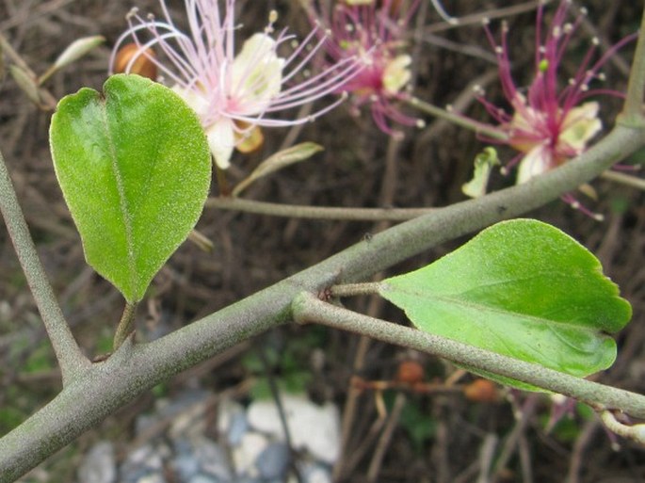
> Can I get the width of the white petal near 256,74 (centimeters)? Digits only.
0.9
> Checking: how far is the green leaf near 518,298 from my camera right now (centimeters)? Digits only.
16.2
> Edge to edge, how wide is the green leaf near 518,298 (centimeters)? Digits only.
2.2
